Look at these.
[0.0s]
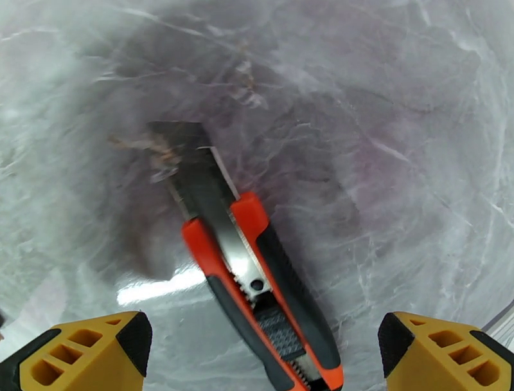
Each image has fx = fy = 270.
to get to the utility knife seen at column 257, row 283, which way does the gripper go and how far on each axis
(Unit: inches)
0.2 in to the left, 0.5 in up, 0.5 in forward
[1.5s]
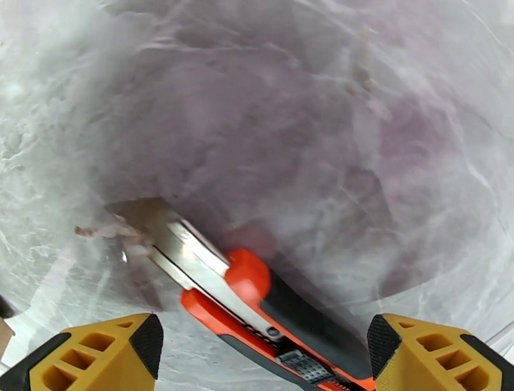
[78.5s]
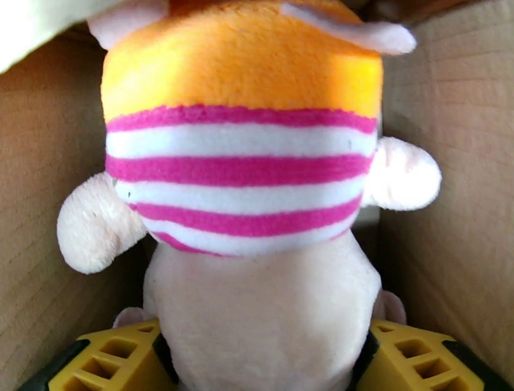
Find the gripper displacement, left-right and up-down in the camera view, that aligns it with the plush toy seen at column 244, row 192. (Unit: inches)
0.3 in to the left, 2.2 in up
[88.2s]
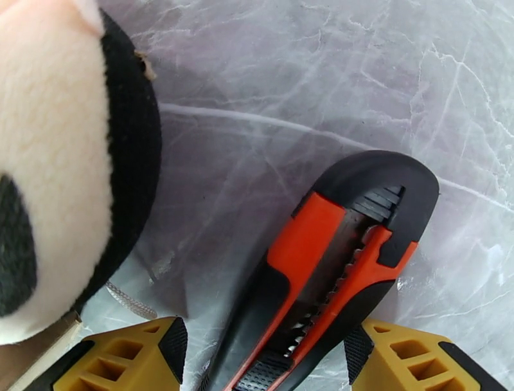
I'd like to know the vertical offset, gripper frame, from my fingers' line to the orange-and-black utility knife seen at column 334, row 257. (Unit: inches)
1.2 in up
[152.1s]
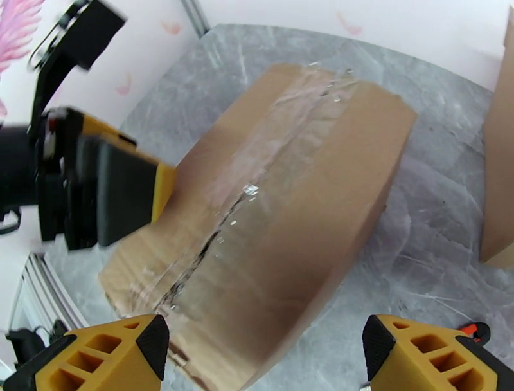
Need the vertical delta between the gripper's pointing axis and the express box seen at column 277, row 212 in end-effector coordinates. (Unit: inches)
0.3 in up
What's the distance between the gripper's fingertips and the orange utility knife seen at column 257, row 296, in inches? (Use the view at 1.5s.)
0.9 in
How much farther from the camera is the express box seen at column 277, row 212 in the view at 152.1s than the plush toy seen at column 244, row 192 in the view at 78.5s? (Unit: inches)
3.5 in
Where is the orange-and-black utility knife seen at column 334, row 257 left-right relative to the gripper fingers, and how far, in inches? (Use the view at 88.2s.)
0.8 in to the right
